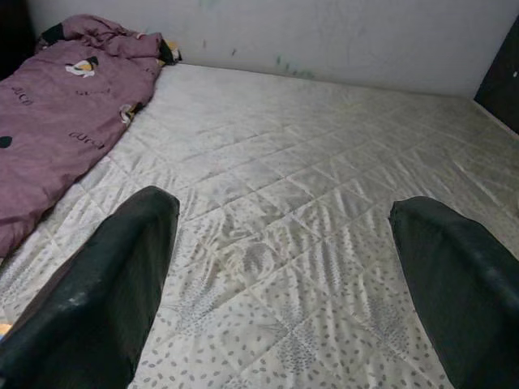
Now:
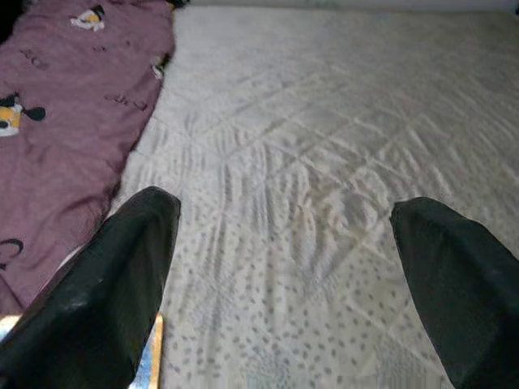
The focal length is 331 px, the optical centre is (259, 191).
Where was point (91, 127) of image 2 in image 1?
[45, 158]
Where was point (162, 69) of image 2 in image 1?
[132, 115]
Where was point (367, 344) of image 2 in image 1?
[216, 382]
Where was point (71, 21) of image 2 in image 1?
[66, 67]
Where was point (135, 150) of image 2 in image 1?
[79, 182]
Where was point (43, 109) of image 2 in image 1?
[11, 138]
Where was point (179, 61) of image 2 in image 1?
[151, 110]
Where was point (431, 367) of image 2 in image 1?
out of view
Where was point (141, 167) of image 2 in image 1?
[78, 197]
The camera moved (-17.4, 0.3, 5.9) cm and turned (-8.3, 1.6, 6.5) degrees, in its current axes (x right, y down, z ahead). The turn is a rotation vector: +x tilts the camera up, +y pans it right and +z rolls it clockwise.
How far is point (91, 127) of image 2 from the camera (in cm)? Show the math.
Match in image 1: (45, 158)
Lens distortion: small
Corrected for the turn = (45, 158) rotated by (8.3, -1.6, -6.5) degrees = (22, 134)
Parallax in x = 22 - 91 = -69 px
Pixels from centre = 22 - 259 = -237 px
Depth = (focal length * move right - pixels from centre * move ahead) / parallax = (331 * (-17.4) - (-237) * 5.9) / (-69) = (-5759.4 - (-1398.3)) / (-69) = -4361.1 / (-69) = 63.2 cm
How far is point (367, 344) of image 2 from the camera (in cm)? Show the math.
Match in image 1: (216, 382)
Lens distortion: small
Corrected for the turn = (216, 382) rotated by (8.3, -1.6, -6.5) degrees = (228, 327)
Parallax in x = 228 - 367 = -139 px
Pixels from centre = 228 - 259 = -31 px
Depth = (focal length * move right - pixels from centre * move ahead) / parallax = (331 * (-17.4) - (-31) * 5.9) / (-139) = (-5759.4 - (-182.9)) / (-139) = -5576.5 / (-139) = 40.1 cm
